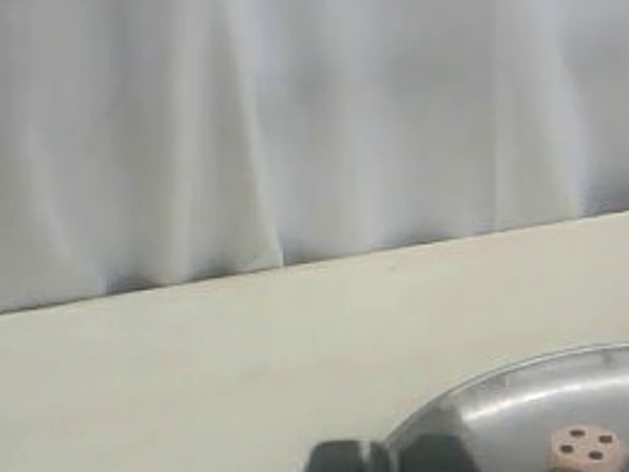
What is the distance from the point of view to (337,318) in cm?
63.4

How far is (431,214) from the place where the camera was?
71.2cm

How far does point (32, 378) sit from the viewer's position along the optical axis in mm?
613

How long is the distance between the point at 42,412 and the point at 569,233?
12.56 inches

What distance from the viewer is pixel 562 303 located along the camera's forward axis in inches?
24.34

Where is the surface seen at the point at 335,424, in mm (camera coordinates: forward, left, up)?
(539, -9, -86)

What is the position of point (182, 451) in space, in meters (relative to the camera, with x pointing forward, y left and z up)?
(0.531, 0.058, -0.096)

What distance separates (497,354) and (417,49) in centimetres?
18.7

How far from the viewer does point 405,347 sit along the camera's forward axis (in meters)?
0.594

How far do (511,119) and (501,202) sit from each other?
0.173 ft

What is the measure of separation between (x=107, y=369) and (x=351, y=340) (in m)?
0.125

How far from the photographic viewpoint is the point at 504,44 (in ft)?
2.191

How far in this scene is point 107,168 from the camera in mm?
667

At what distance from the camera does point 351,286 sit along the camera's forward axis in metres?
0.666

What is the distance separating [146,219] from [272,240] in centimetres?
7.2

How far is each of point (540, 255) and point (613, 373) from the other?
0.526 feet

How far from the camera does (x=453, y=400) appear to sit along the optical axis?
511mm

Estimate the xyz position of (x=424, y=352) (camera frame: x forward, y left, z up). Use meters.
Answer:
(0.586, -0.055, -0.058)
